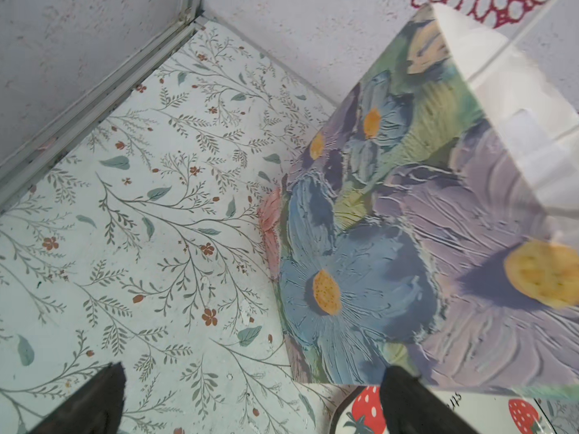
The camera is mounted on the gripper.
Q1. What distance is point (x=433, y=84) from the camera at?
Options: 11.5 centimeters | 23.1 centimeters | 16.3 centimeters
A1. 16.3 centimeters

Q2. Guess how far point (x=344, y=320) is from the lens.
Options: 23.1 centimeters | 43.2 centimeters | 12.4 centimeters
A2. 23.1 centimeters

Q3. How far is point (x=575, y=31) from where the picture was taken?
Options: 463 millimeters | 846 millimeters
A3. 463 millimeters

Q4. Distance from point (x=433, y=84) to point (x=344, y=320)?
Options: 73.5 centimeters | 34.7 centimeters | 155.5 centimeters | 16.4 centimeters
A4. 16.4 centimeters

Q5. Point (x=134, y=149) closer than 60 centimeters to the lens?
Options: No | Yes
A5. Yes

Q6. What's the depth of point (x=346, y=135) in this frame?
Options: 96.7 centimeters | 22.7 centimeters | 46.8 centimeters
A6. 22.7 centimeters

